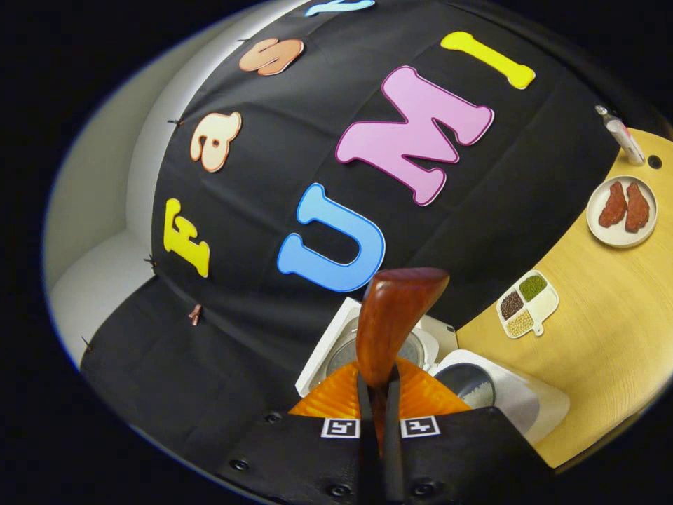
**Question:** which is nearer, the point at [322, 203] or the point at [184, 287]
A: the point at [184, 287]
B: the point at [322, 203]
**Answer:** B

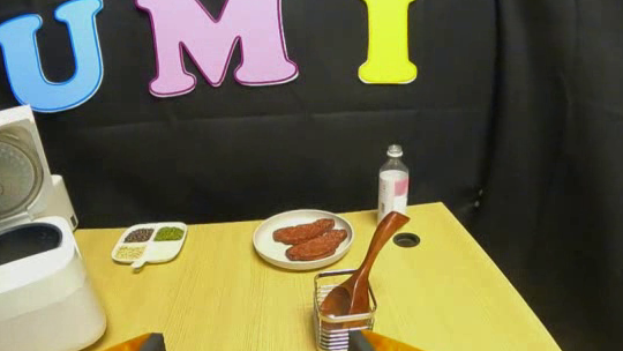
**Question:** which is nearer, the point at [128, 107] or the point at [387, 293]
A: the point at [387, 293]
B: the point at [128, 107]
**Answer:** A

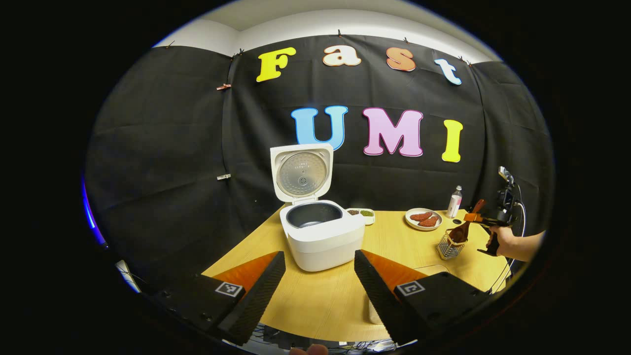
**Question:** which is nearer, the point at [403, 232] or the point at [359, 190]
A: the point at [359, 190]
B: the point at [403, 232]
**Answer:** B

